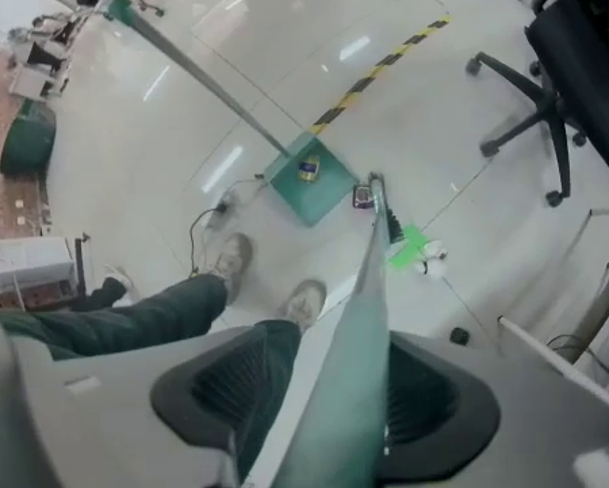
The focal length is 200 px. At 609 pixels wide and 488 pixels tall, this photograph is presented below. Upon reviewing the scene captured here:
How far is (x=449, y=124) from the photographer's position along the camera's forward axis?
56.5 centimetres

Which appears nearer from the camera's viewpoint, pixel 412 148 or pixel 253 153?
pixel 412 148

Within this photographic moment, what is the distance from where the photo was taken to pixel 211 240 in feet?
2.793

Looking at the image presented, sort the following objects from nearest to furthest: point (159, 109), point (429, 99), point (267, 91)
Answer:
1. point (429, 99)
2. point (267, 91)
3. point (159, 109)

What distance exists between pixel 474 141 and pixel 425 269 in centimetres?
51.1

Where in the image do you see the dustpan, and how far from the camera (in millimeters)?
(309, 183), 710 millimeters

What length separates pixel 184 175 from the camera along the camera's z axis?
860 mm

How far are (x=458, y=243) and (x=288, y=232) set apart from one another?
0.619m

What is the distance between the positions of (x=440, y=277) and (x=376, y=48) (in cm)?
92.8

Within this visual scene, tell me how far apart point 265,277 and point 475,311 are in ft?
2.723

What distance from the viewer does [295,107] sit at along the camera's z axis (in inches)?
27.56

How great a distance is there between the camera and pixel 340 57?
0.632 m

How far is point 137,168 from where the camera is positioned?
953 mm

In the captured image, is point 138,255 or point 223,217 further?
point 138,255

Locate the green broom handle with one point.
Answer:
[367,285]

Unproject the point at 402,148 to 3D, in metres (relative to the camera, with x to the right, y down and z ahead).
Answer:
(0.341, -0.335, 0.623)

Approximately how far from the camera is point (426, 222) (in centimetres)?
63.0

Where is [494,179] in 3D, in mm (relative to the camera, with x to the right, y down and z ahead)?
(692, -230, 544)

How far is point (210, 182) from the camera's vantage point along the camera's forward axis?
82.5 centimetres
